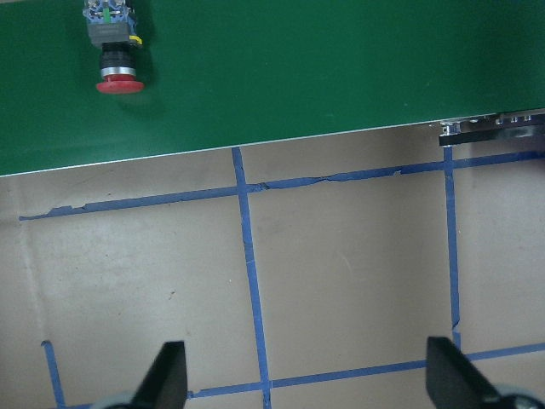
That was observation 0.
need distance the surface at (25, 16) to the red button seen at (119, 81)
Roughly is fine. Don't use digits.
Eleven centimetres
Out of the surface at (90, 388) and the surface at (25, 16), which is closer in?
The surface at (25, 16)
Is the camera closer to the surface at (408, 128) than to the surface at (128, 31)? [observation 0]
No
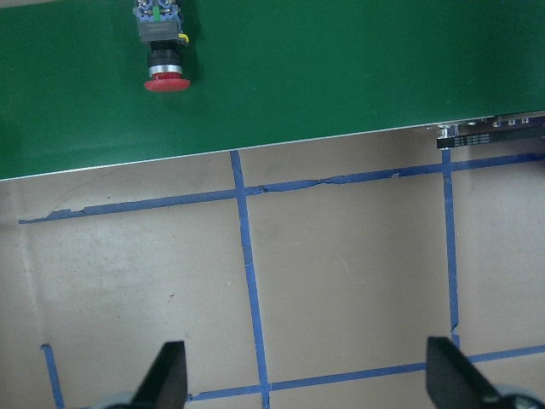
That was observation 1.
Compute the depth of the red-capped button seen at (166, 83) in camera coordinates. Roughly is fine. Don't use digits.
Thirty-four centimetres
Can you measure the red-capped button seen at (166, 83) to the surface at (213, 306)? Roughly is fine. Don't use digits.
Twenty-six centimetres
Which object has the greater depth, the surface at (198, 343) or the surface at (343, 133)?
The surface at (198, 343)
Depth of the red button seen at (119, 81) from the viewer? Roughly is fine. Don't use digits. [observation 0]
Thirty-four centimetres
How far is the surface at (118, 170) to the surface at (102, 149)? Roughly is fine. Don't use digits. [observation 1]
Eight centimetres
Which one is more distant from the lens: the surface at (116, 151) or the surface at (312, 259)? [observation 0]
The surface at (312, 259)
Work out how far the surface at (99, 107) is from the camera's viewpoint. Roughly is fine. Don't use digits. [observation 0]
Thirty-six centimetres
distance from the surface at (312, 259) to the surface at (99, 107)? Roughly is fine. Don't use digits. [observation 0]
Twenty-eight centimetres
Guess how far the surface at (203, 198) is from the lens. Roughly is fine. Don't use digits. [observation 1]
Forty-five centimetres
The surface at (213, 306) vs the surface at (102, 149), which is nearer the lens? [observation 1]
The surface at (102, 149)
